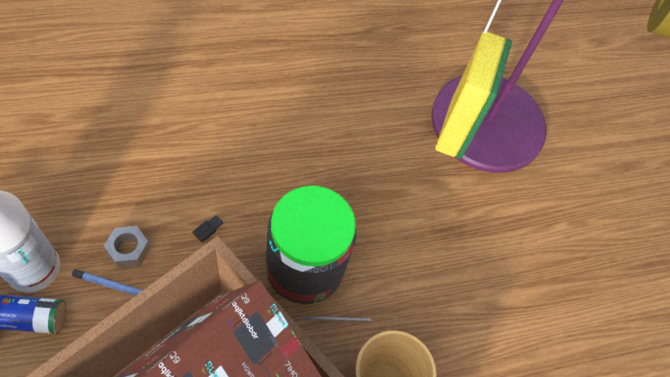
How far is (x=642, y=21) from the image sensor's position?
93.8cm

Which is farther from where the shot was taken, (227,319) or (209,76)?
(209,76)

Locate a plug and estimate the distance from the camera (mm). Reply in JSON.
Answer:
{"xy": [207, 228], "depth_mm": 692}

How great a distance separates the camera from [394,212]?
736 mm

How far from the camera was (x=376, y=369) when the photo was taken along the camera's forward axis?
25.29 inches

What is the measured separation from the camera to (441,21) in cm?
89.1

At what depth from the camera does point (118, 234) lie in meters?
0.663

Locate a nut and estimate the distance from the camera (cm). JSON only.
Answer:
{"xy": [125, 236], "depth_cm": 67.2}

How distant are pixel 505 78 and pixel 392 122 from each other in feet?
0.561

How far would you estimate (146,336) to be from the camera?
0.597 metres

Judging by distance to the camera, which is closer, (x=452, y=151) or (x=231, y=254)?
(x=231, y=254)

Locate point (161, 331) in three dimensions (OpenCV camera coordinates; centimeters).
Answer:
(-17.0, 14.0, 61.6)

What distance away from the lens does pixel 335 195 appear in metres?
0.603

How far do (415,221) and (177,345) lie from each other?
15.10 inches

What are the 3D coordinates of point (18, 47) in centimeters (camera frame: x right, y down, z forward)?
(-39.6, -17.6, 78.7)

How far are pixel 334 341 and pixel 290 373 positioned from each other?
0.658 feet

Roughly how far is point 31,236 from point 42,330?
9.7 centimetres

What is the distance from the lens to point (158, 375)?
391 mm

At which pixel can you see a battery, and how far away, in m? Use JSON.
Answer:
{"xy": [27, 314], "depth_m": 0.602}

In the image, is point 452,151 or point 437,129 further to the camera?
point 437,129
